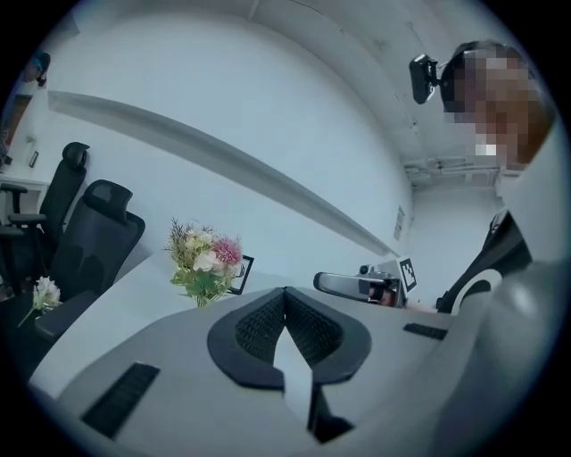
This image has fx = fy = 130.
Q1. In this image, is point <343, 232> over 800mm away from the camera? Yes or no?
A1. yes

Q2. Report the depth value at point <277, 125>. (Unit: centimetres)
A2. about 80.0cm

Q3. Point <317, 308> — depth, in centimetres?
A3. about 7.3cm

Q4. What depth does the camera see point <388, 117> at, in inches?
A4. about 49.9in

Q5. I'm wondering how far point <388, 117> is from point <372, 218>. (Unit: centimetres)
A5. about 147.8cm

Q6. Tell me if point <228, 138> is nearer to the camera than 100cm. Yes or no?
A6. yes

